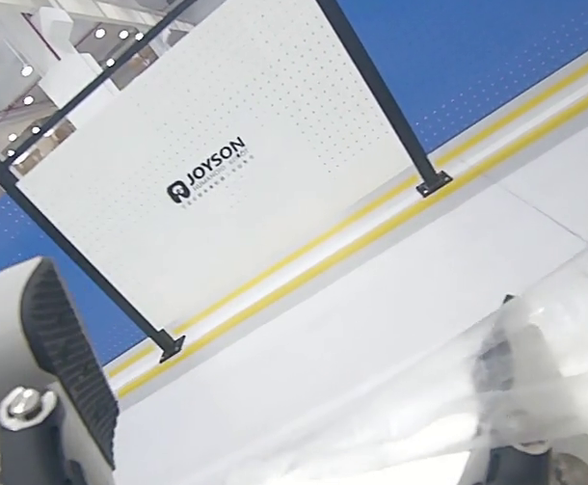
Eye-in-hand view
line length the surface at (361, 239) to the surface at (199, 164):
0.75 meters
the surface at (145, 202) distance from viewpoint:
1.94 meters
range to the surface at (199, 164):
1.91 meters
front-most of the surface at (105, 327), the surface at (559, 247):
The surface at (559, 247)
Euclidean the surface at (105, 327)–the surface at (278, 278):
0.86 meters
depth at the surface at (361, 239):
1.97 meters
the surface at (196, 305) distance from lens:
2.14 meters
